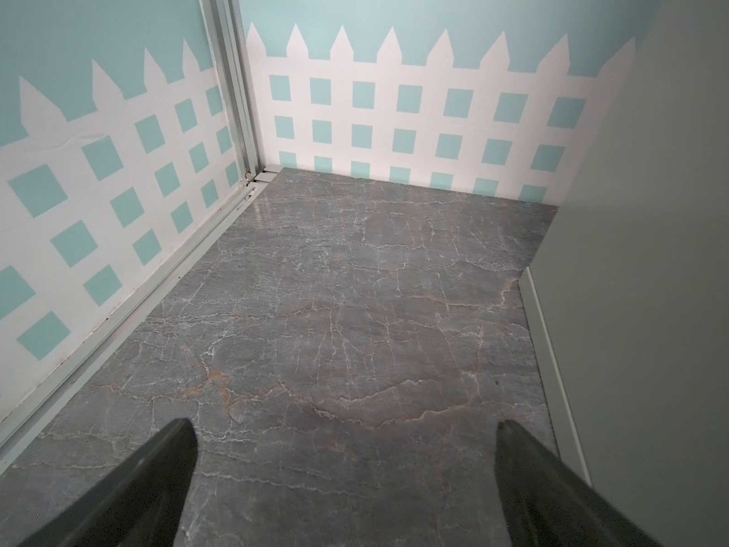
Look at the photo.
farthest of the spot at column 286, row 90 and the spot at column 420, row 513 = spot at column 286, row 90
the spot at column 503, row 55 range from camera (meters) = 0.34
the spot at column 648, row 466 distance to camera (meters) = 0.14
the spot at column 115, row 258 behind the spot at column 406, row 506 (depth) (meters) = 0.13
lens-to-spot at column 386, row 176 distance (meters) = 0.46
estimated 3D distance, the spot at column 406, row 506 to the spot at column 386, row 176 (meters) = 0.39
